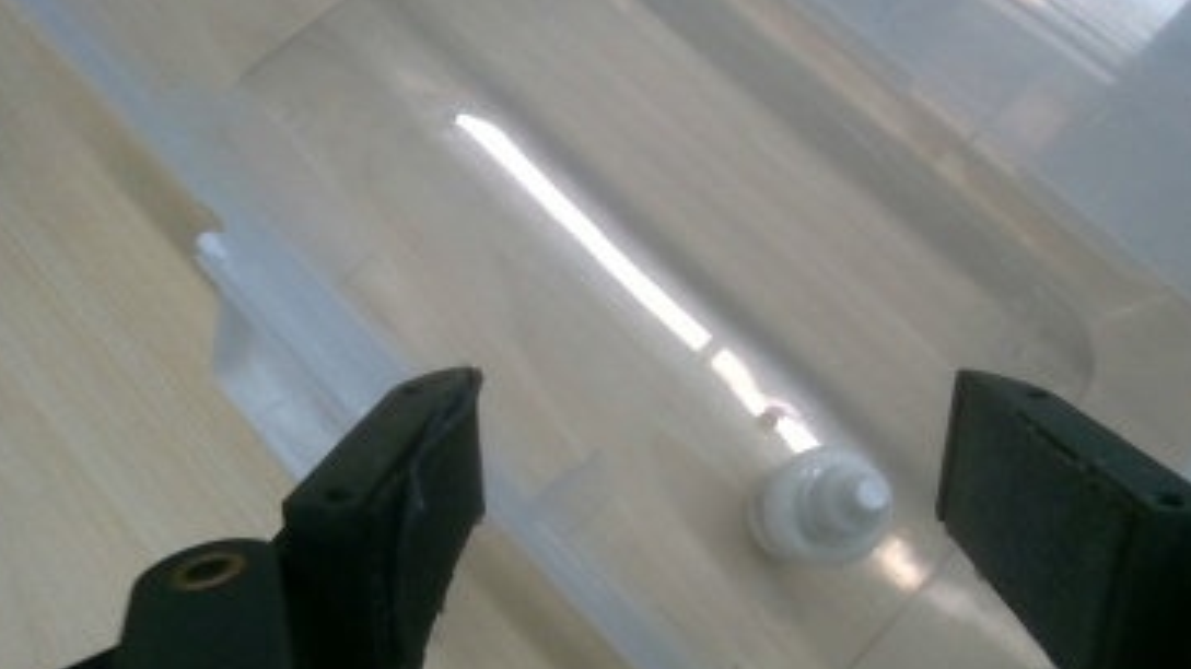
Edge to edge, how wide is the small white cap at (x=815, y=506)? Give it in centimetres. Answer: 4.4 centimetres
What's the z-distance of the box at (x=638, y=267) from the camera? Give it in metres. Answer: 0.252 metres
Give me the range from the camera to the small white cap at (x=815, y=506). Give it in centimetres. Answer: 23.1 centimetres
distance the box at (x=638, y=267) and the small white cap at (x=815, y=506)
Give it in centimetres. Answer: 10.1 centimetres
